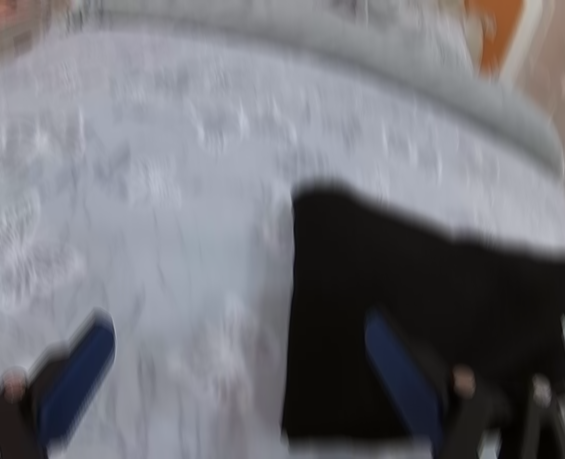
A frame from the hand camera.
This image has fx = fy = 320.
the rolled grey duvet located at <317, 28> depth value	747 millimeters
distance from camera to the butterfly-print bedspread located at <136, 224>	261 millimeters
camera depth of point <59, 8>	1154 millimeters
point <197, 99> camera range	446 millimeters
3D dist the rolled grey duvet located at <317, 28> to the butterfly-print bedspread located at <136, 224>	768 millimeters
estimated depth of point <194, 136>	374 millimeters
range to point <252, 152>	380 millimeters
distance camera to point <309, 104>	531 millimeters
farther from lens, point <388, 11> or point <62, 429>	Point <388, 11>
